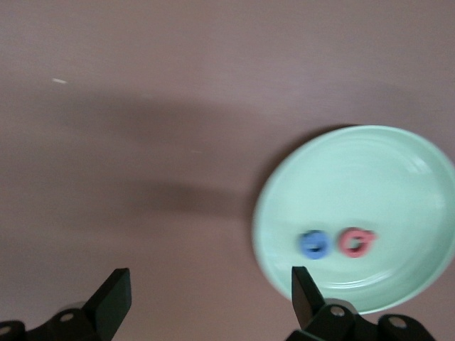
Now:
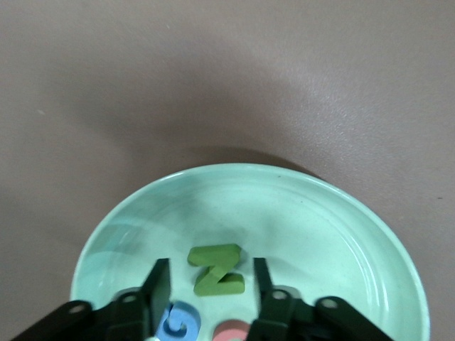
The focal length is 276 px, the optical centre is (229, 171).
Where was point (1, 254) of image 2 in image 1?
[194, 247]
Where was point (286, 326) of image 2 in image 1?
on the gripper
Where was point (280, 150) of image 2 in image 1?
[341, 119]
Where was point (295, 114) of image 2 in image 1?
[343, 96]
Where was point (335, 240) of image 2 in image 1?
[391, 156]
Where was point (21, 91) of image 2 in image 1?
[183, 144]
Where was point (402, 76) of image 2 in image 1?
[394, 54]
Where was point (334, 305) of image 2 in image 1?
on the gripper
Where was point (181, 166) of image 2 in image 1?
[289, 150]
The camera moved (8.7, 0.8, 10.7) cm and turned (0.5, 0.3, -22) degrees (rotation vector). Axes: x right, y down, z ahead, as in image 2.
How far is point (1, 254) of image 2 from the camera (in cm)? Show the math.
Same point in image 1: (194, 247)
Lens distortion: small
Without the rotation = (194, 247) rotated by (-0.5, -0.3, 22) degrees = (166, 231)
Shift in x = 166 − 1 = 165 px
Pixels from centre = 166 − 229 = -63 px
Depth = (focal length × move right − pixels from centre × move ahead) / shift = (276 × 8.7 − (-63) × 10.7) / 165 = (2401.2 − (-674.1)) / 165 = 3075.3 / 165 = 18.6 cm
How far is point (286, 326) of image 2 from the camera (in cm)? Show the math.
Same point in image 1: it moves with the camera, so can't triangulate
Estimated depth ≈ 8.9 cm
